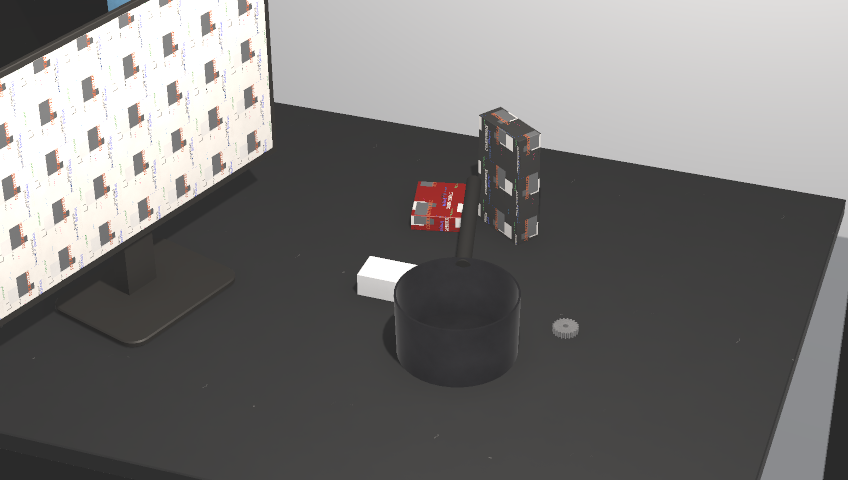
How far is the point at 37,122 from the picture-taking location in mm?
2511

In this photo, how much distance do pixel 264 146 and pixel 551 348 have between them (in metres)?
0.542

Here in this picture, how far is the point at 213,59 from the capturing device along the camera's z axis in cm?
275.2

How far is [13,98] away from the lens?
246.2 cm

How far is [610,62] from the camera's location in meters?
3.165

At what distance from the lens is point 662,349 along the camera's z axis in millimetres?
2697

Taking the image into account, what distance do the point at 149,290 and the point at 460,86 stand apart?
28.85 inches

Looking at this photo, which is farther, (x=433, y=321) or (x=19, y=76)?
(x=433, y=321)

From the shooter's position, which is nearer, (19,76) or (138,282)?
(19,76)

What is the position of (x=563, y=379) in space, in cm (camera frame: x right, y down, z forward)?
(18.6, 18.6, 264.4)

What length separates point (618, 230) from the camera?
294.1 cm

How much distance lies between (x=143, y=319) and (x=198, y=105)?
0.307 meters

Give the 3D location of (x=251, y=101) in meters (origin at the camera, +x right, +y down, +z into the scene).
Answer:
(-0.248, -0.199, 2.854)

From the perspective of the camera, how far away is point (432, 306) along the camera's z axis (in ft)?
9.017

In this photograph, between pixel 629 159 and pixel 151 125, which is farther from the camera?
pixel 629 159

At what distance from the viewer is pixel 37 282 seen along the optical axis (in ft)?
8.575

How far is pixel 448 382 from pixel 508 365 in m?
0.088
